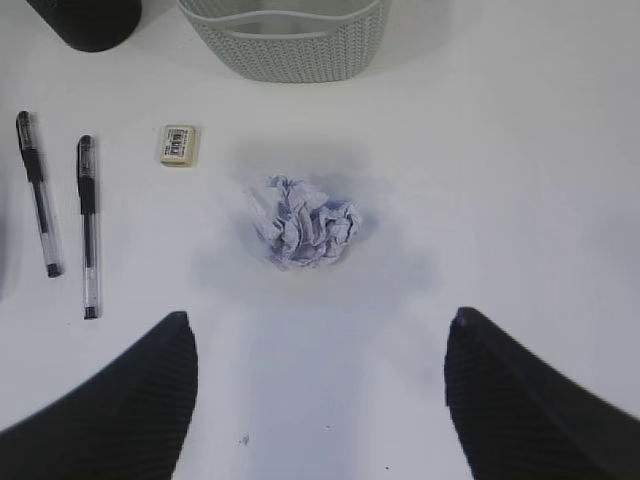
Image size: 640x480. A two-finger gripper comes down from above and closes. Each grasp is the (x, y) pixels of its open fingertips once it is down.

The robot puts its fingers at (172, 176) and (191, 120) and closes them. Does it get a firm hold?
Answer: Yes

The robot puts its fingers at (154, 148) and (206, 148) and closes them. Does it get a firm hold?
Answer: Yes

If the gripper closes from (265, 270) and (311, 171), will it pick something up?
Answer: Yes

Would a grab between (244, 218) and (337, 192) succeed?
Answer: Yes

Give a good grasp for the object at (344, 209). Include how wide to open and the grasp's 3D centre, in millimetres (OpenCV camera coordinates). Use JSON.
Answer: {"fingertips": [[233, 241], [350, 184]], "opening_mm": 89, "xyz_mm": [-20, -6, 338]}

